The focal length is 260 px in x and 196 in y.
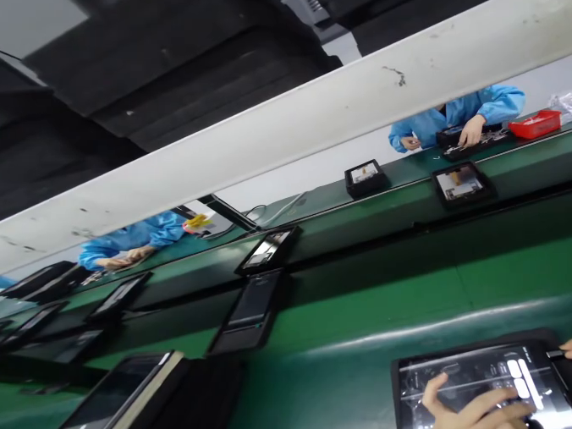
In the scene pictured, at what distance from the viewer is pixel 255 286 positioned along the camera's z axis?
829 mm

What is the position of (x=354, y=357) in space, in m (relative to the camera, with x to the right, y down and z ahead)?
(0.109, 0.329, 0.441)

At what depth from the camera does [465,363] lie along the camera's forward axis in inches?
10.87

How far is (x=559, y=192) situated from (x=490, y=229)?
0.197m

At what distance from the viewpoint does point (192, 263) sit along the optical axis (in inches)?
58.08

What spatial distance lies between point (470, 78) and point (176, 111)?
0.204 metres

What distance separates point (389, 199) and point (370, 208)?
7.9 cm

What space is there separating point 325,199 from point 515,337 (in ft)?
3.072

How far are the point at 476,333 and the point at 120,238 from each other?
205.7 cm

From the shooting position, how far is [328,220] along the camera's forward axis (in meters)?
0.963

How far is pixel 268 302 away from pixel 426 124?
40.93 inches

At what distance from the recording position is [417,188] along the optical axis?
2.566 feet

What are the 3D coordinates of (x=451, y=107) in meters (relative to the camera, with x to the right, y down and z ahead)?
(0.633, -0.591, 0.936)

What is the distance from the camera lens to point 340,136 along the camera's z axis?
196 millimetres

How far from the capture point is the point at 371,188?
0.955 metres

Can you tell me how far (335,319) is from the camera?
54.5 cm

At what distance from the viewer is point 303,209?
3.849 feet

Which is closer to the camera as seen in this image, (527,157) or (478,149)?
(527,157)

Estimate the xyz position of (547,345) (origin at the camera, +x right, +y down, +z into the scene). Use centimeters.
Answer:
(30.1, 21.6, 22.0)

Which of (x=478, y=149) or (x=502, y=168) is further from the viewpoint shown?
(x=478, y=149)
